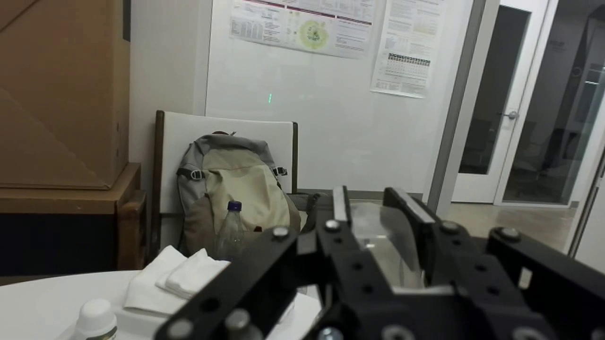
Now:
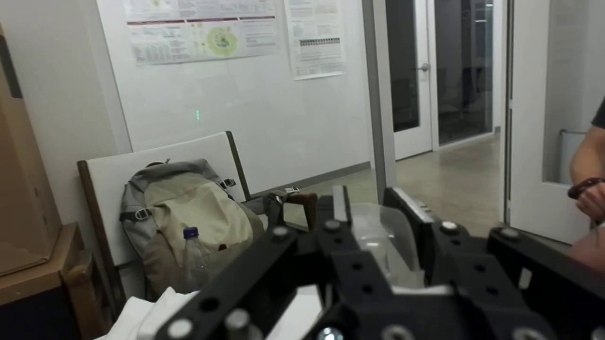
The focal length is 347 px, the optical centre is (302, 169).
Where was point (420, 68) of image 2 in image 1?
[507, 115]
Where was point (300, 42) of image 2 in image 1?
[389, 55]
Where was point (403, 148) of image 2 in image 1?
[463, 191]
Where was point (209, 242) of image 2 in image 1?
[248, 220]
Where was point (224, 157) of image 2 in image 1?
[284, 146]
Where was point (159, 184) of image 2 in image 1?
[219, 152]
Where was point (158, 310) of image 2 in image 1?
[189, 266]
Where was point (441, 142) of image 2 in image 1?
[505, 199]
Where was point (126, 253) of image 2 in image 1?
[173, 205]
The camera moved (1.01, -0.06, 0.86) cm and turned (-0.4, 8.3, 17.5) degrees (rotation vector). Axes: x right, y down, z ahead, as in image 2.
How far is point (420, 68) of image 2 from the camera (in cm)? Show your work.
In image 1: (507, 115)
Lens distortion: small
Without the rotation = (507, 115) rotated by (0.4, -8.3, -17.5) degrees = (421, 68)
Parallax in x = 421 - 420 = 1 px, too small to triangulate
Depth ≈ 364.6 cm
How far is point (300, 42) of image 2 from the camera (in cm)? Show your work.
In image 1: (389, 55)
Lens distortion: small
Without the rotation = (389, 55) rotated by (0.4, -8.3, -17.5) degrees = (300, 41)
Parallax in y = 41 - 42 = -1 px, too small to triangulate
Depth ≈ 256.3 cm
